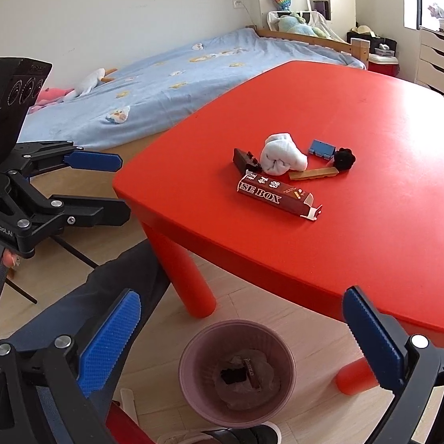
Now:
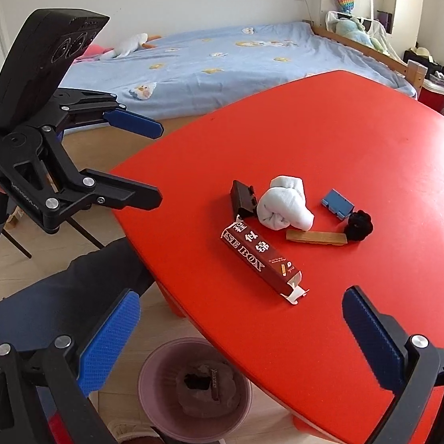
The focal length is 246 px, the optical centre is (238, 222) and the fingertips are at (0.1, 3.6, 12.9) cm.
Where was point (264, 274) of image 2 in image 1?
[282, 204]
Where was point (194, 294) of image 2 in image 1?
[228, 234]
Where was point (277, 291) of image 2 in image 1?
[297, 214]
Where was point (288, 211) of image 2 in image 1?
[287, 154]
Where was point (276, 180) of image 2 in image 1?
[269, 138]
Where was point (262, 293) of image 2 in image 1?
[284, 219]
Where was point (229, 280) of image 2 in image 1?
[255, 217]
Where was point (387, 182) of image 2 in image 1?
[357, 130]
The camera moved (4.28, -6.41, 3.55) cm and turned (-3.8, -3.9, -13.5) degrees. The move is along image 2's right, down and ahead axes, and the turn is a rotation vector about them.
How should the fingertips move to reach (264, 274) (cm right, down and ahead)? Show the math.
Match in image 1: (282, 204)
Lens distortion: small
With the camera's turn undone = (282, 204) rotated by (3.8, 3.9, 13.5) degrees = (305, 200)
Parallax in y = 200 − 274 = -74 px
Pixels from centre = 200 − 222 = -22 px
Depth = (focal length × move down − pixels from centre × move ahead) / parallax = (246 × (-6.41) − (-22) × 3.55) / (-74) = (-1576.86 − (-78.1)) / (-74) = -1498.76 / (-74) = 20.3 cm
Right of the camera = (x − centre x) × depth / focal length = (264 − 238) × 20.3 / 246 = 2.1 cm
Down from the camera = (y − centre y) × depth / focal length = (274 − 222) × 20.3 / 246 = 4.3 cm
Offset = (right, down, depth) − fingertips = (2.1, 4.3, 20.3) − (0.1, 3.6, 12.9) = (2.0, 0.7, 7.4) cm
Between the fingers? no
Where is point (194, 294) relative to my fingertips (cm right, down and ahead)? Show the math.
Match in image 1: (228, 234)
Lens distortion: small
With the camera's turn undone = (228, 234) rotated by (3.8, 3.9, 13.5) degrees = (244, 217)
Parallax in y = 217 − 294 = -77 px
Pixels from centre = 217 − 222 = -5 px
Depth = (focal length × move down − pixels from centre × move ahead) / parallax = (246 × (-6.41) − (-5) × 3.55) / (-77) = (-1576.86 − (-17.75)) / (-77) = -1559.11 / (-77) = 20.2 cm
Right of the camera ≈ -3.8 cm
Down from the camera ≈ 6.2 cm
Offset = (right, down, depth) − fingertips = (-3.8, 6.2, 20.2) − (0.1, 3.6, 12.9) = (-3.9, 2.6, 7.3) cm
Between the fingers? no
